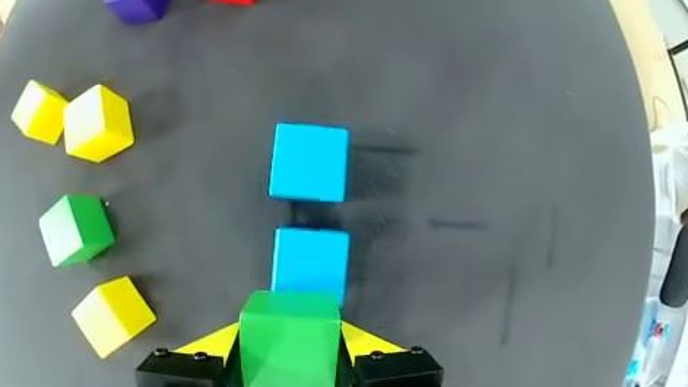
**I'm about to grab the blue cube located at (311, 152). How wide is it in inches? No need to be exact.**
1 inch

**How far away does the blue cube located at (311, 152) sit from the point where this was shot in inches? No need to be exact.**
5 inches

